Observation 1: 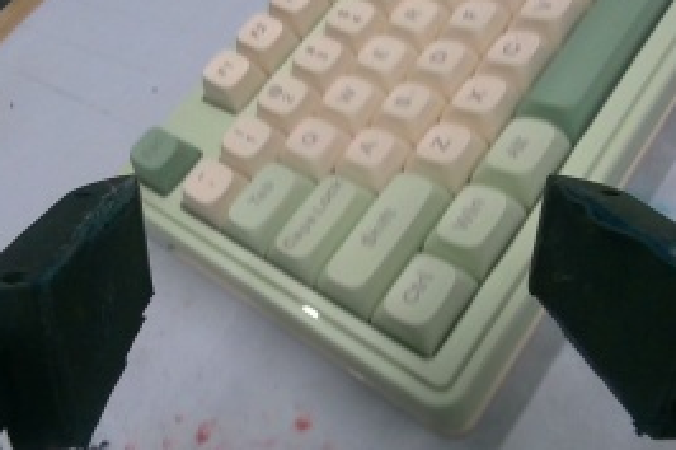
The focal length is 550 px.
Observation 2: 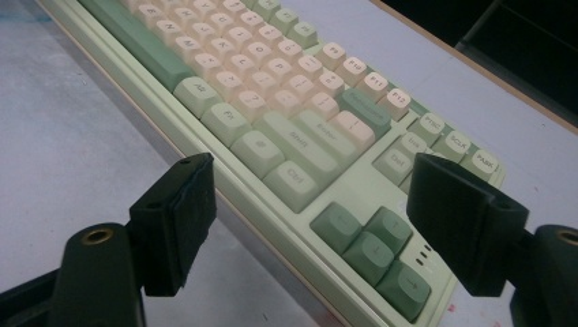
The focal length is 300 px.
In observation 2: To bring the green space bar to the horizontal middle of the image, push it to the right.
